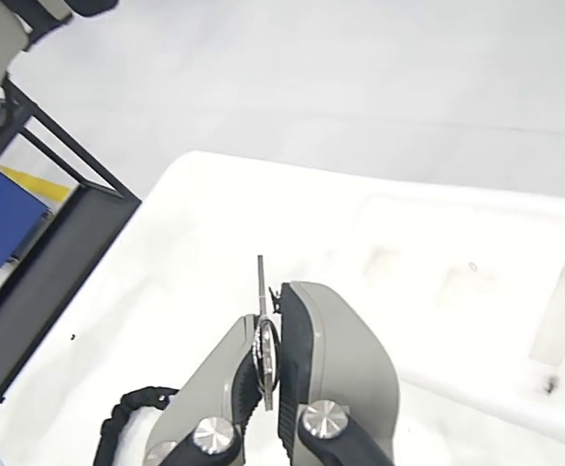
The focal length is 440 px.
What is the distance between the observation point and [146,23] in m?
3.05

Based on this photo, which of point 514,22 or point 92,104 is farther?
point 92,104

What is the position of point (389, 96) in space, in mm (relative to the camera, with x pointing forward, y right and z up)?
(1540, 351, 451)

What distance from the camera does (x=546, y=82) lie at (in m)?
1.28

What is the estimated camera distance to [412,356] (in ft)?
1.28

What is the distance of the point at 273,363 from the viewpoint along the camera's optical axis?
0.11 m

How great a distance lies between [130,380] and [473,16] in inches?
64.20

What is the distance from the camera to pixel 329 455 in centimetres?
7.4

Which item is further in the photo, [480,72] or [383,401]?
[480,72]

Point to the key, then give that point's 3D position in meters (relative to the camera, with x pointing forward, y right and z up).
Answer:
[268, 362], at (0.107, -0.004, -0.032)

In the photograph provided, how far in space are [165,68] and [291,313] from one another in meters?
2.64

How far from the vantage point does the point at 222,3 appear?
261.3 cm

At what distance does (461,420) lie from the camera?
1.213ft

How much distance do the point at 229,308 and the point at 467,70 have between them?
1.24 m

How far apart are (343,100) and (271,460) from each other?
55.91 inches

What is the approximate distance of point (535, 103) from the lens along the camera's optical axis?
1.26m

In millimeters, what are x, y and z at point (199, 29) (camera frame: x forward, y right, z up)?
(2573, -464, 1099)

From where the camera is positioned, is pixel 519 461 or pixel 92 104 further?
pixel 92 104
